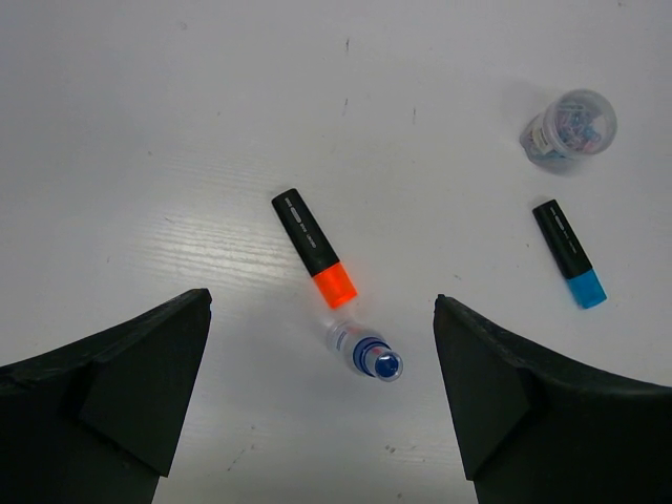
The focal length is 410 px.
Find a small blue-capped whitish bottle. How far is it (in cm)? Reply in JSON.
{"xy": [360, 345], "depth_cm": 25.2}
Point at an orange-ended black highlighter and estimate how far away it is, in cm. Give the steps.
Location: (318, 256)
Endpoints: (281, 194), (345, 302)
Size in the image = √((345 − 281)² + (302 − 194)²) = 126 px
Actual size ≈ 10.2 cm
Depth = focal length × actual size / size in the image = 410 × 10.2 / 126 = 33.2 cm
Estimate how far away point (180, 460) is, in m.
0.322
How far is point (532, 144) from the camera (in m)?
0.377
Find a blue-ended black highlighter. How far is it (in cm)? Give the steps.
Location: (572, 261)
Endpoints: (544, 203), (594, 305)
Size in the image = √((594 − 544)² + (305 − 203)²) = 114 px
Actual size ≈ 10.4 cm
Depth = focal length × actual size / size in the image = 410 × 10.4 / 114 = 37.4 cm
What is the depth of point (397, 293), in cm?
36.0
